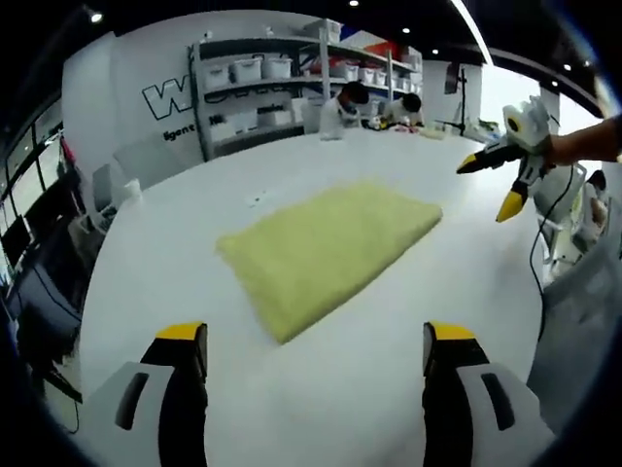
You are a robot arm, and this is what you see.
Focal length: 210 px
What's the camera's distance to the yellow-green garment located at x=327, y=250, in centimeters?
29.5 centimeters
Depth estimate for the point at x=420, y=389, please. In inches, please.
5.2 inches
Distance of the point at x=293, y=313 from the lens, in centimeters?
20.9 centimeters
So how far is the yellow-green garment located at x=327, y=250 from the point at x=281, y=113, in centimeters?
230.3 centimeters
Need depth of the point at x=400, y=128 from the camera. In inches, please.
49.7 inches
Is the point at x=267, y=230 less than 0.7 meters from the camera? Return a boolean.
true
